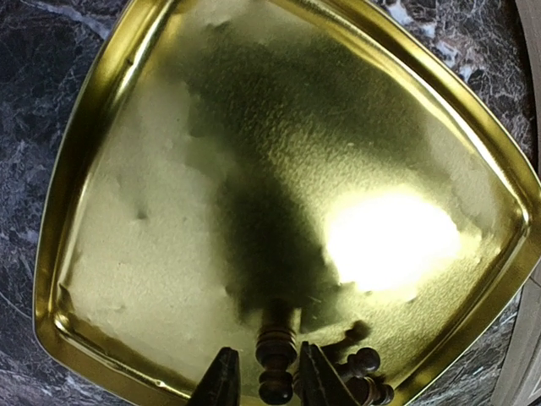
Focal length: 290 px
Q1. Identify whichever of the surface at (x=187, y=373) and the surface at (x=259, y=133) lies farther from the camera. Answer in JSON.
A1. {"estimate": "surface at (x=187, y=373)"}

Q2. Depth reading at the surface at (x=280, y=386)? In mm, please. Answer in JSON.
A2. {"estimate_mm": 82}

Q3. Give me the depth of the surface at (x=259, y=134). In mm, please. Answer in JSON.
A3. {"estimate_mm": 82}

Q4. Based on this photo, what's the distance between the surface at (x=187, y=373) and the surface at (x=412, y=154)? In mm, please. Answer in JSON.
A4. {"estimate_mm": 126}

